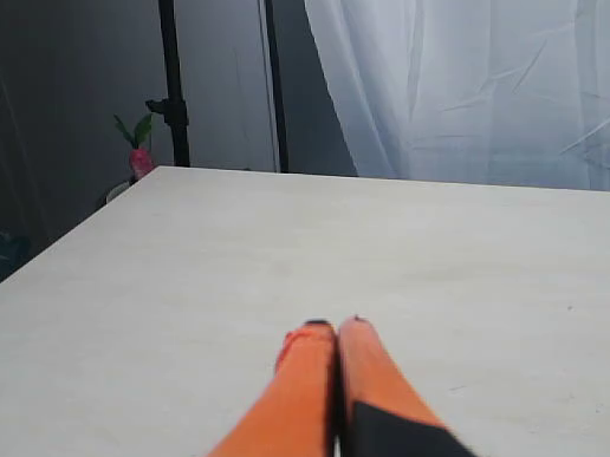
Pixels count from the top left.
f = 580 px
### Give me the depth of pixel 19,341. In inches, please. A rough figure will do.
Around 18 in.

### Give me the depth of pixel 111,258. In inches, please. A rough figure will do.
Around 22 in.

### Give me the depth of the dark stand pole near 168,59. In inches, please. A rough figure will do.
Around 29 in.

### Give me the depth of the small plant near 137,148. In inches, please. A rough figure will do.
Around 38 in.

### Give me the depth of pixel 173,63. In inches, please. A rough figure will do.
Around 30 in.

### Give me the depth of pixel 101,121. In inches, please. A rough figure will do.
Around 52 in.

